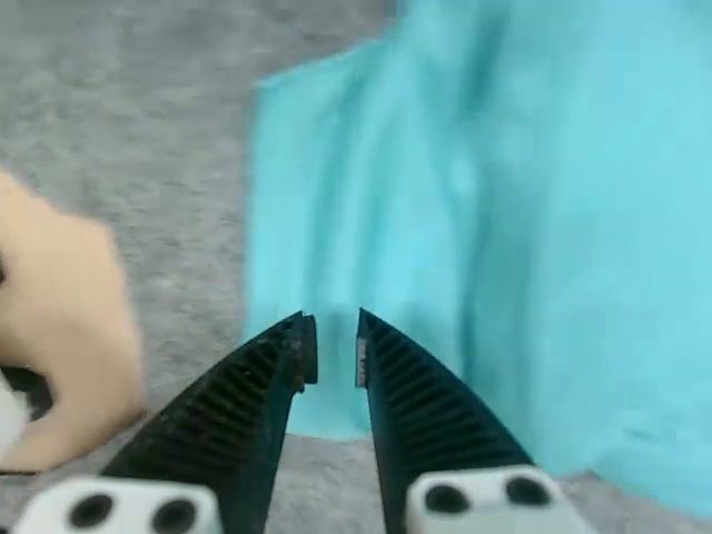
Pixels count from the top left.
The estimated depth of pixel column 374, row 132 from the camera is 13.4 cm.
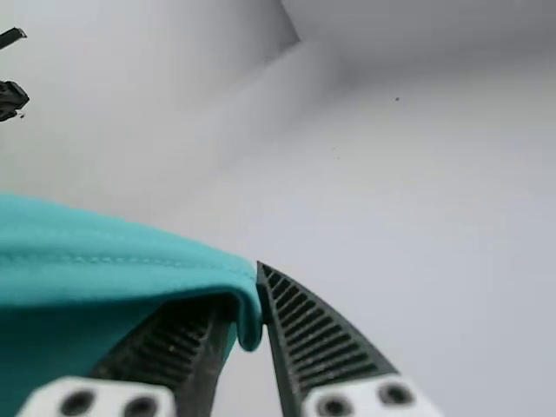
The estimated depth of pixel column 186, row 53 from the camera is 118.8 cm.
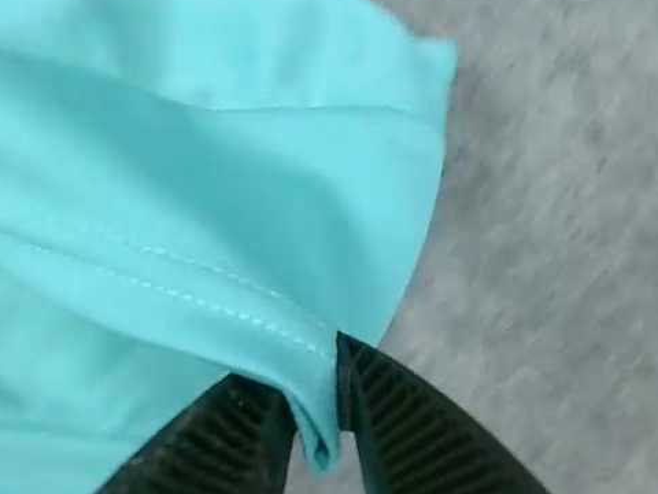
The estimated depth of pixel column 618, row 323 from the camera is 27.8 cm.
